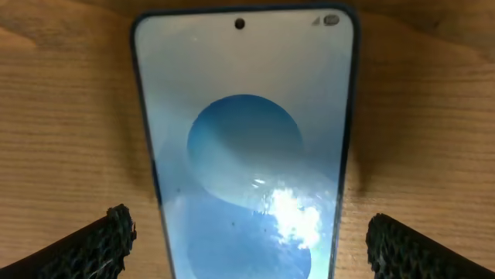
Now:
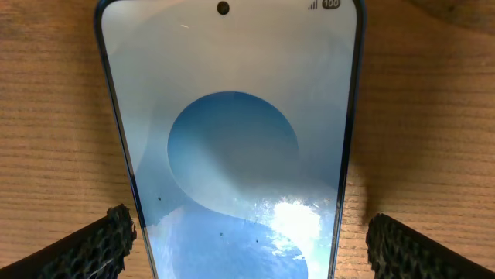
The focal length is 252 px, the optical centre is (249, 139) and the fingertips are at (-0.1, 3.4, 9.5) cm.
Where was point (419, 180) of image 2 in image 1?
[412, 176]
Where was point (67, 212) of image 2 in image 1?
[93, 203]
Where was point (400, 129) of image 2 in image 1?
[394, 129]
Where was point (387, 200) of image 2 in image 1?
[383, 194]
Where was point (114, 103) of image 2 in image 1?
[143, 105]
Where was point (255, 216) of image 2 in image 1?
[264, 207]
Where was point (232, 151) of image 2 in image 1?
[244, 147]
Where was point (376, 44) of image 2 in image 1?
[371, 54]
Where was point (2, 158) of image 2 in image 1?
[39, 153]
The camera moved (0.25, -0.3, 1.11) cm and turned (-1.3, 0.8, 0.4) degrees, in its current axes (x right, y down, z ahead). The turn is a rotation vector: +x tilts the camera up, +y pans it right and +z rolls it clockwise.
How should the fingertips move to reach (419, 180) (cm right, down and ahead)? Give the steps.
In image 1: (412, 176)
Lens distortion: small
With the camera's turn undone = (412, 176) rotated by (1.3, -0.8, -0.4) degrees = (407, 169)
Parallax in x = 407 - 419 = -12 px
Pixels from centre = 407 - 249 = 158 px
Depth = (focal length · move right - pixels from centre · move ahead) / parallax = (252 · 0.25 - 158 · 1.11) / (-12) = (63 - 175.38) / (-12) = -112.38 / (-12) = 9.4 cm
Right of the camera = (x - centre x) · depth / focal length = (419 - 249) · 9.4 / 252 = 6.3 cm
Down from the camera = (y - centre y) · depth / focal length = (180 - 139) · 9.4 / 252 = 1.5 cm
Offset = (right, down, depth) - fingertips = (6.3, 1.5, 9.4) - (-0.1, 3.4, 9.5) = (6.4, -1.9, -0.1) cm
Between the fingers? no
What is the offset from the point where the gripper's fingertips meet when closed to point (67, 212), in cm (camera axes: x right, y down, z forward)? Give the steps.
In image 1: (93, 203)
Lens distortion: small
With the camera's turn undone = (93, 203) rotated by (1.3, -0.8, -0.4) degrees = (89, 199)
Parallax in x = 89 - 67 = 22 px
Pixels from centre = 89 - 249 = -160 px
Depth = (focal length · move right - pixels from centre · move ahead) / parallax = (252 · 0.25 - (-160) · 1.11) / 22 = (63 - (-177.6)) / 22 = 240.6 / 22 = 10.9 cm
Right of the camera = (x - centre x) · depth / focal length = (67 - 249) · 10.9 / 252 = -7.9 cm
Down from the camera = (y - centre y) · depth / focal length = (212 - 139) · 10.9 / 252 = 3.2 cm
Offset = (right, down, depth) - fingertips = (-7.9, 3.2, 10.9) - (-0.1, 3.4, 9.5) = (-7.8, -0.2, 1.4) cm
Between the fingers? no
